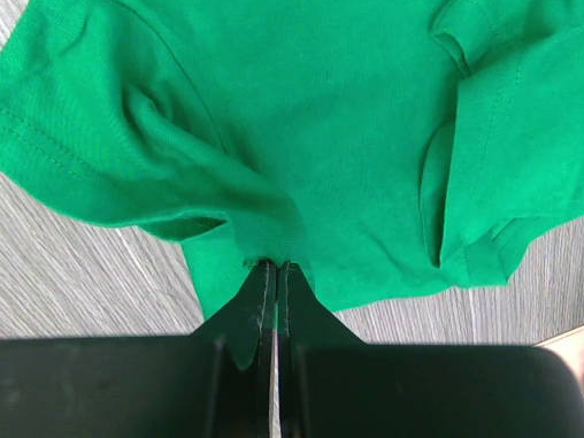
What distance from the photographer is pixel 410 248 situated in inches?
9.69

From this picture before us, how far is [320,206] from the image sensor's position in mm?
222

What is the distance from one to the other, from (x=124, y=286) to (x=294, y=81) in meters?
0.131

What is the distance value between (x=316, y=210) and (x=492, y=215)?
9.7 centimetres

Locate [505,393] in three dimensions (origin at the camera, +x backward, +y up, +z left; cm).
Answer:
(-3.2, -1.2, -1.5)

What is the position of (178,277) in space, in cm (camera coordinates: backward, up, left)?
(-23.0, -3.0, 5.8)

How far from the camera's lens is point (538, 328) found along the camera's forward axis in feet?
1.061

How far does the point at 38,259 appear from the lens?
20.7cm

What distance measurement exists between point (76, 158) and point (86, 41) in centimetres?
4.5

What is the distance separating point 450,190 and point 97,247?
0.167 metres

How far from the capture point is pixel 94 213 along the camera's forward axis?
0.184 meters

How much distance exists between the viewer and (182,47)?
17.3 cm

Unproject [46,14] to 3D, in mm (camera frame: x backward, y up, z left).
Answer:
(-155, 72, 86)

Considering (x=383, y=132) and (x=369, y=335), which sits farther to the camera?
(x=369, y=335)

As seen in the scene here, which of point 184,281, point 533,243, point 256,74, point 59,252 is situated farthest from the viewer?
point 533,243

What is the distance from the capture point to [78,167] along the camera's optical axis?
0.590 ft

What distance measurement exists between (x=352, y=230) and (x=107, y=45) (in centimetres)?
14.0

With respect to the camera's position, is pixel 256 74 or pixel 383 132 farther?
pixel 383 132

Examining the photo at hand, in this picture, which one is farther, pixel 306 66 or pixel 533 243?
pixel 533 243

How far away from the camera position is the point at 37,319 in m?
0.224

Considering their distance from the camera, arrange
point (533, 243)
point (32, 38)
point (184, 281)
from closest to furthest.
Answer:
1. point (32, 38)
2. point (184, 281)
3. point (533, 243)

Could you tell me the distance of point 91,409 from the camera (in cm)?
3.1
